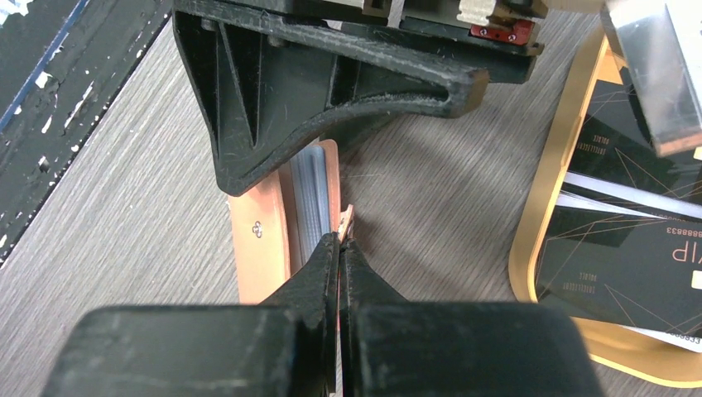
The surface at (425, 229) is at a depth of 0.219 metres.
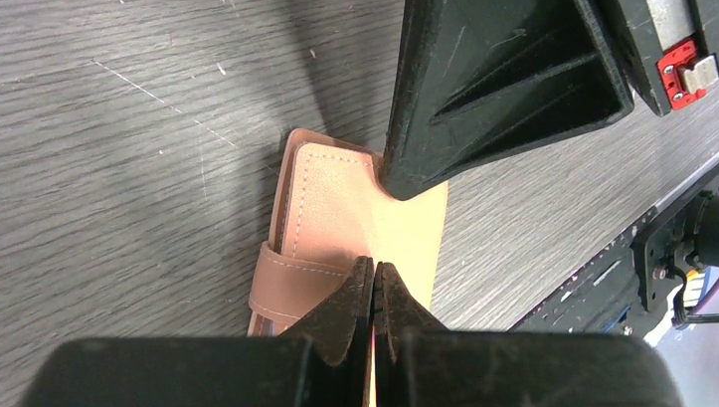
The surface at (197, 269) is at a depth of 0.146 metres.
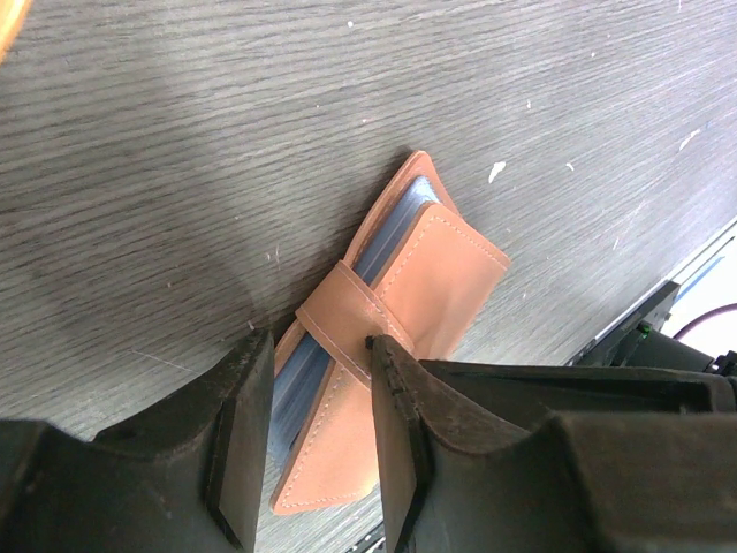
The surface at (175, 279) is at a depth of 0.120 metres.
